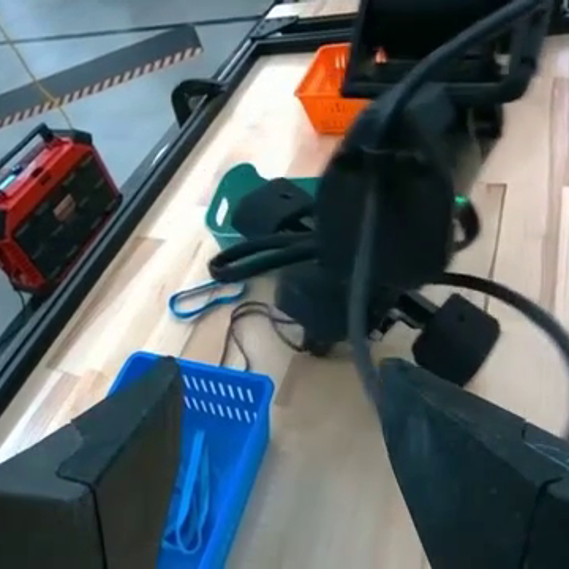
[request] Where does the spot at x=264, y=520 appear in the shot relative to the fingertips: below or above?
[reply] In the shot, the spot at x=264, y=520 is below the fingertips.
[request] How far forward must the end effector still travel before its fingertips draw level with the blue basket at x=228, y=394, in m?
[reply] About 0.208 meters.
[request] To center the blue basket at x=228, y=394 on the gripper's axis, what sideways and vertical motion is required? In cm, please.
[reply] To center the blue basket at x=228, y=394 on the tool axis, the gripper moves 1.6 centimeters left and 13.1 centimeters down.
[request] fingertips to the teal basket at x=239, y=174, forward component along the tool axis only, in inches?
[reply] About 15.7 inches.
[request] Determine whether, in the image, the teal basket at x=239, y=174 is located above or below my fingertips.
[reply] The teal basket at x=239, y=174 appears above the fingertips in the image.
